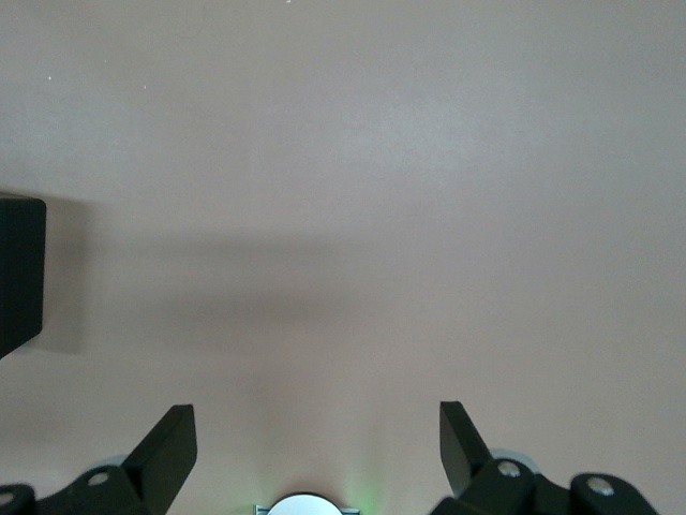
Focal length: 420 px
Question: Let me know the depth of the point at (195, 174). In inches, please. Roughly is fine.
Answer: 24in

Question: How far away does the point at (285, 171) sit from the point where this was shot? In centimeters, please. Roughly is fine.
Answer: 62cm

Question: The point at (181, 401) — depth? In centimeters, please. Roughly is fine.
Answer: 69cm

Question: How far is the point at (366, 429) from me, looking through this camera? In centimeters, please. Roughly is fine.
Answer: 70cm

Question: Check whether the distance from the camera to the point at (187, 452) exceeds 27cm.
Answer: Nope

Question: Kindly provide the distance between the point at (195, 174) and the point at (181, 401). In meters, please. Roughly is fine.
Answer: 0.38m

